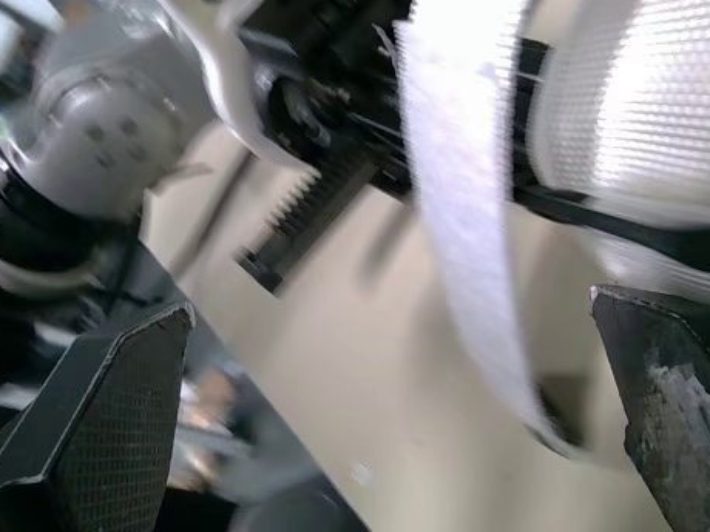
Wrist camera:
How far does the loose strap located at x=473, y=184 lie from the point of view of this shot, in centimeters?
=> approximately 9.1 cm
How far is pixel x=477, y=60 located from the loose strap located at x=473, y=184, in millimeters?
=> approximately 18 mm
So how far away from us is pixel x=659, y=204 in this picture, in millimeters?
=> approximately 82 mm
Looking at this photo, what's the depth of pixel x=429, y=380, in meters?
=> approximately 0.166 m
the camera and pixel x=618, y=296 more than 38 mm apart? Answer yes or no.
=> yes
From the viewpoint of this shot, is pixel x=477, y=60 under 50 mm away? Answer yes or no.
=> no
